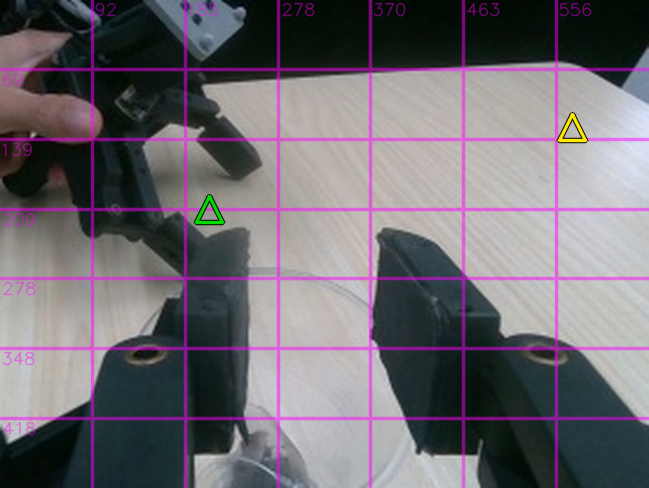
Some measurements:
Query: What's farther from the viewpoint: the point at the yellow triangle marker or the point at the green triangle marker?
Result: point at the yellow triangle marker
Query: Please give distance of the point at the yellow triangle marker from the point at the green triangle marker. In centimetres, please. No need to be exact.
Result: 32
